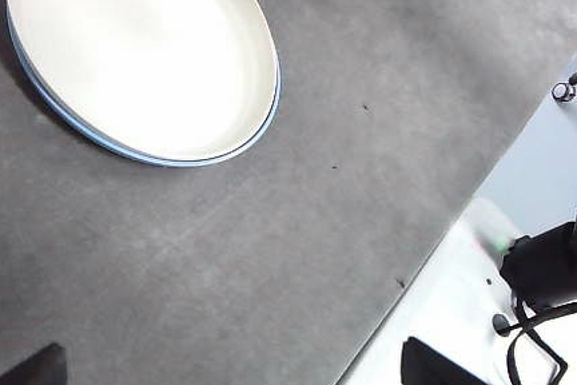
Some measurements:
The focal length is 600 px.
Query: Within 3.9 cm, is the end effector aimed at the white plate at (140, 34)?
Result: no
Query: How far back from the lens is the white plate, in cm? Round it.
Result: 45
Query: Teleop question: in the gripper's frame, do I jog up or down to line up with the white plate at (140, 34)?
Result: up
